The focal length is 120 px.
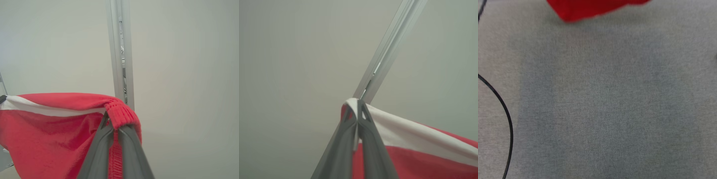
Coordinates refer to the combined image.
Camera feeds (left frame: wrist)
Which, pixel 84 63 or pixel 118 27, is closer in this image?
pixel 118 27

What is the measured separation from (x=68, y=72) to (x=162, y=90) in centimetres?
42.6

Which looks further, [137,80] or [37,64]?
[37,64]

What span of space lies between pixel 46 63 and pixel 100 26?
1.173 ft

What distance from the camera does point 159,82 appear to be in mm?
429

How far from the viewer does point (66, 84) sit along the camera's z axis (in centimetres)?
59.4

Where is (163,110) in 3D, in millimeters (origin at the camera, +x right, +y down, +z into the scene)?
(155, 74, 445)

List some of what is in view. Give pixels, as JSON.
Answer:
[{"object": "white band", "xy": [45, 109]}]

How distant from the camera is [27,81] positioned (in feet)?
2.367

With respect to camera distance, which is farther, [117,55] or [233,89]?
[117,55]

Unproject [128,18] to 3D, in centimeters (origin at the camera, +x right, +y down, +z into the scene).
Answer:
(3.2, -24.5, 42.1)

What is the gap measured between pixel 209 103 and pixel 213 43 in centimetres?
17.3

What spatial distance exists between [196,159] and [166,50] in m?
0.390

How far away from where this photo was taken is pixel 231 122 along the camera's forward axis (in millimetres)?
366

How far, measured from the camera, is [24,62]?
0.692 metres

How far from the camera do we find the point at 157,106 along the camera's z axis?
450 mm

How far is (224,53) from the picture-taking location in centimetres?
33.8

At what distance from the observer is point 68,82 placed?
1.923 feet
